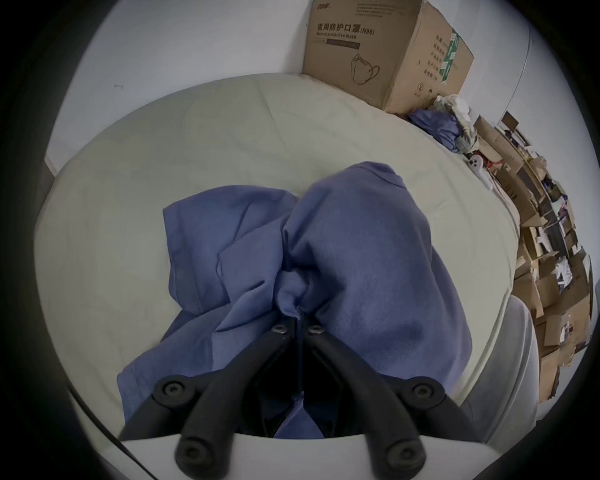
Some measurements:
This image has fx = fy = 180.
Let me know how far beyond point (234, 261) point (423, 133) sits along the viewing direction. No need to be exact.
Answer:
27 centimeters
Determine whether point (363, 332) is positioned at a distance of less than 20 centimeters from the camera. Answer yes or no.
Answer:
yes
Estimate depth: point (238, 295). No need to be exact.
Answer:
11 centimeters
What depth does the camera see point (251, 125) at? No need to be exact.
Answer:
27 centimeters
So how far away from us is point (211, 142) in this picture? No need to be exact.
Answer:
24 centimeters
So how far is point (238, 295) from point (423, 133)? No need to be exact.
Answer:
63 centimeters
Where along the depth axis is point (384, 324), counting from the camera? No need to be exact.
Answer:
9 centimeters
need distance point (234, 261) to point (384, 324)
No need to be exact.
Answer:
11 centimeters
